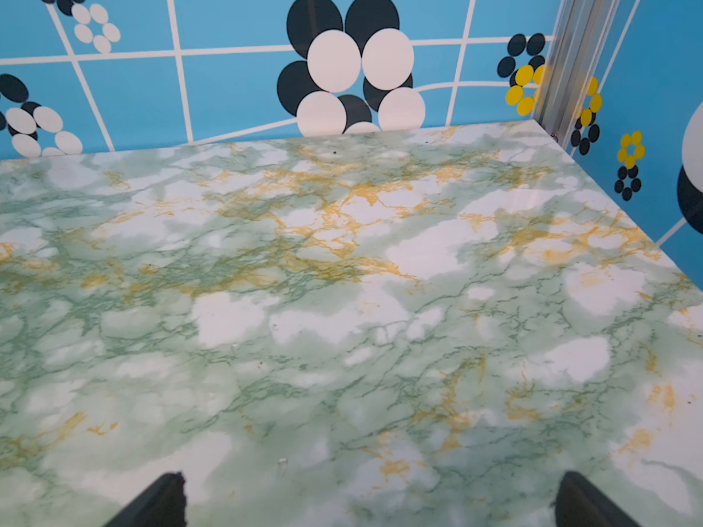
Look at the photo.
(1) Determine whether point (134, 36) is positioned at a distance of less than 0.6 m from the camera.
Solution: yes
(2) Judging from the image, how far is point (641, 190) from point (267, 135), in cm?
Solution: 38.0 cm
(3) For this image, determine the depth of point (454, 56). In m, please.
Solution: 0.416 m
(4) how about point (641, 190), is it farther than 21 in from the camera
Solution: no
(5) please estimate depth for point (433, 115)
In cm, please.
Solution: 45.0 cm
